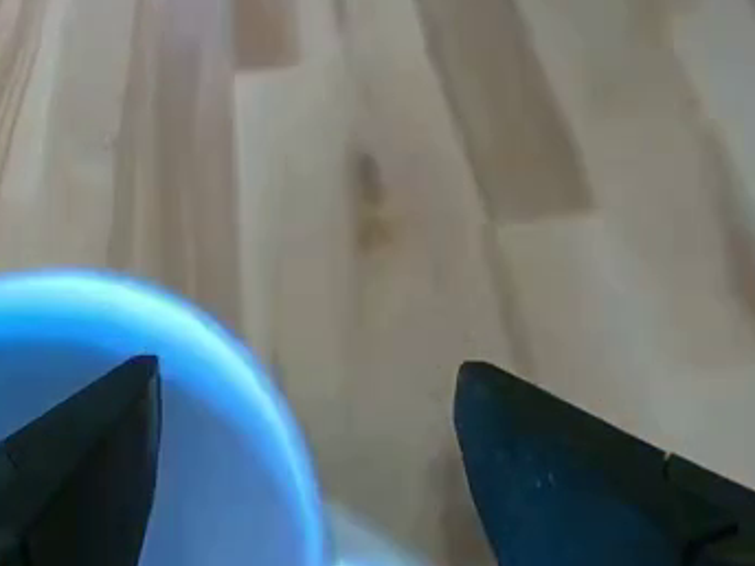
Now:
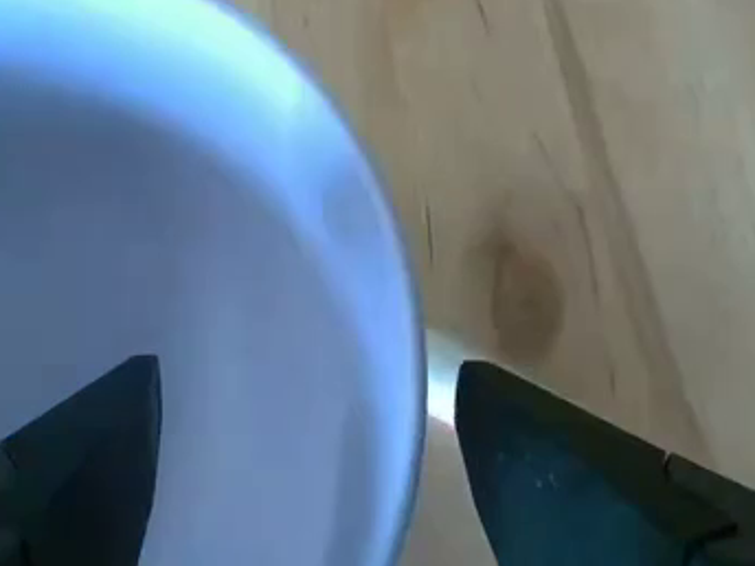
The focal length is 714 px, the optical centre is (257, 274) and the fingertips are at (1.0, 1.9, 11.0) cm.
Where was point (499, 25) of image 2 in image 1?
[451, 280]
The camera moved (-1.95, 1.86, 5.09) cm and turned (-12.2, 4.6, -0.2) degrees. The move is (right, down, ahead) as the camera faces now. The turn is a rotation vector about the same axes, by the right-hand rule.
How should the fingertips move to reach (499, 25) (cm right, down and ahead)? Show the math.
In image 1: (451, 280)
Lens distortion: small
Without the rotation = (451, 280) rotated by (12.2, -4.6, 0.2) degrees = (394, 128)
Disparity in x = 394 - 499 = -105 px
Pixels from centre = 394 - 257 = 137 px
Depth = (focal length * move right - pixels from centre * move ahead) / disparity = (714 * (-1.95) - 137 * 5.09) / (-105) = (-1392.3 - 697.33) / (-105) = -2089.63 / (-105) = 19.9 cm
Right of the camera = (x - centre x) * depth / focal length = (499 - 257) * 19.9 / 714 = 6.7 cm
Down from the camera = (y - centre y) * depth / focal length = (25 - 274) * 19.9 / 714 = -6.9 cm
From the fingertips = (right, down, depth) - fingertips = (6.7, -6.9, 19.9) - (1.0, 1.9, 11.0) = (5.7, -8.8, 8.9) cm
Between the fingers? no
